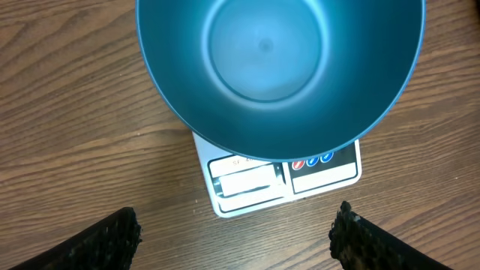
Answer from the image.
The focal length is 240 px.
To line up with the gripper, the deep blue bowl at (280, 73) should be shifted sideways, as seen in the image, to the left.
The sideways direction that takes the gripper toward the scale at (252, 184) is right.
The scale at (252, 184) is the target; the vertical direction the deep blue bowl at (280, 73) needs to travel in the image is down.
